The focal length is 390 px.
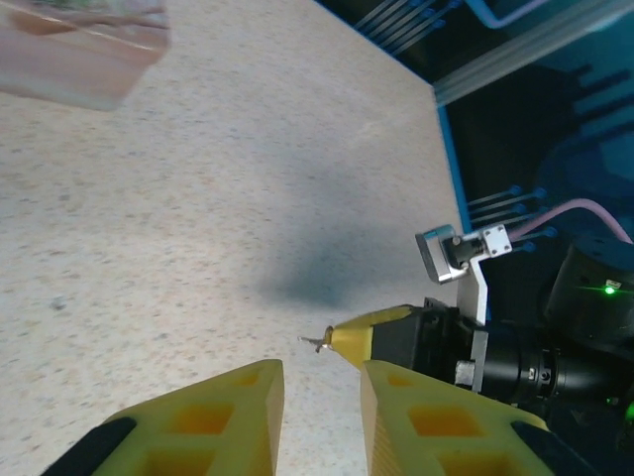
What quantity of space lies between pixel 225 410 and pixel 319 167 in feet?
1.36

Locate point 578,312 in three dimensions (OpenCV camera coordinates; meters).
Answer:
(0.167, 0.048, 0.244)

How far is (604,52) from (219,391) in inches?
32.96

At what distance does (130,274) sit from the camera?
0.915 ft

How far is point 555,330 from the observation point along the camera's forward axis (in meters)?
0.26

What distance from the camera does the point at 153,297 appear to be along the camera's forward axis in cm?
28.7

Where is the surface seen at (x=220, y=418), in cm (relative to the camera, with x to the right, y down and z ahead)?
(-1.8, 3.3, 7.0)

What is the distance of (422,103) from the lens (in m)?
0.74

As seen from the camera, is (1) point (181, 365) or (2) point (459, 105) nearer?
(1) point (181, 365)

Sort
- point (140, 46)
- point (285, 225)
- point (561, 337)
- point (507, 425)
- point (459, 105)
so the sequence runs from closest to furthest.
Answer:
point (507, 425)
point (140, 46)
point (561, 337)
point (285, 225)
point (459, 105)

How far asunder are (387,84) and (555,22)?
323 mm

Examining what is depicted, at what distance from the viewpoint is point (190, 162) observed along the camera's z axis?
339mm

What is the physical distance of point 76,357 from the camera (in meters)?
0.24

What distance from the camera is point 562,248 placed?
66.7 centimetres

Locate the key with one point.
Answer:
(315, 343)

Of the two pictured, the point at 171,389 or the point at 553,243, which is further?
the point at 553,243

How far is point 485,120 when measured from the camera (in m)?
0.78

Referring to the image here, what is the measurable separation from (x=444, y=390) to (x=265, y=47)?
463mm
